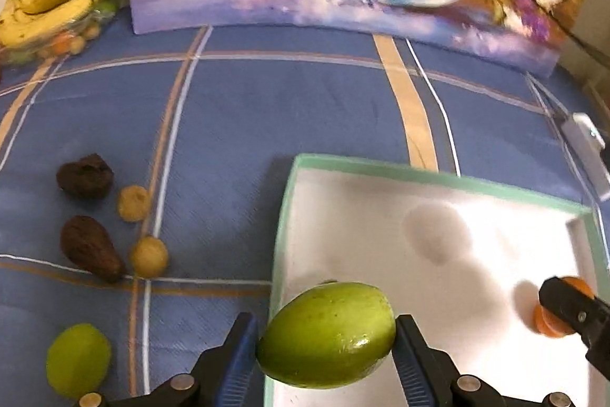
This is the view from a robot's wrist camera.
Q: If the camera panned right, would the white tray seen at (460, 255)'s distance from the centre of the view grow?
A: No.
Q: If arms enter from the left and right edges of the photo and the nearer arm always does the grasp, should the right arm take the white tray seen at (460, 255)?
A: Yes.
